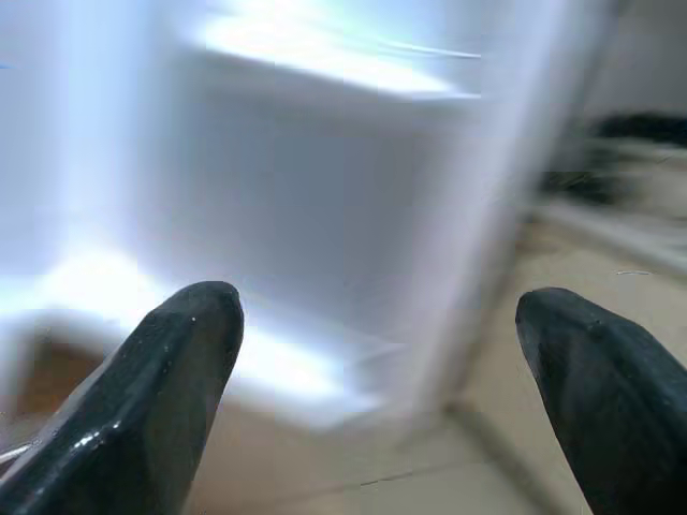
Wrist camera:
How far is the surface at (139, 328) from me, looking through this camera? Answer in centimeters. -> 7.5
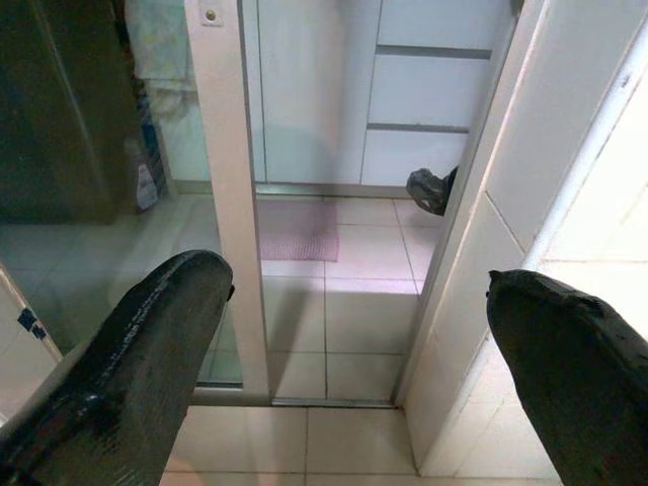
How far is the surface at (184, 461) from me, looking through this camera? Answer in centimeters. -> 76.0
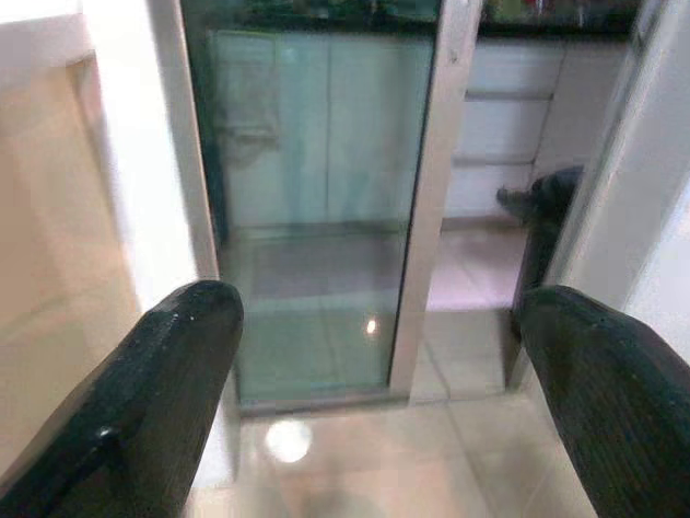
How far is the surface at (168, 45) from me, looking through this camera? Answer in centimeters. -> 41.6
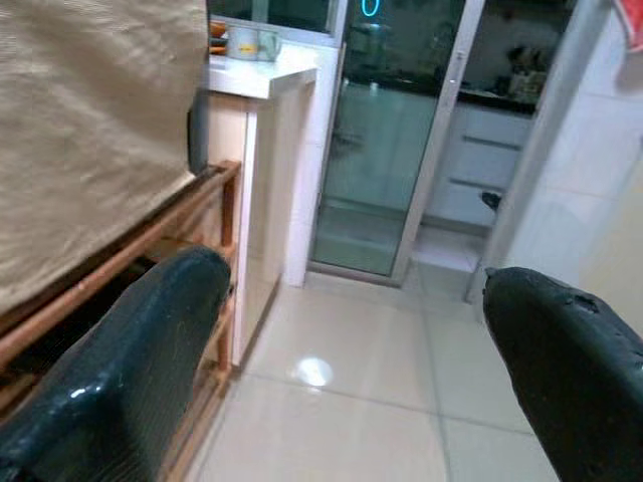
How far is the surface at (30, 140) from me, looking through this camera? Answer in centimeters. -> 31.4
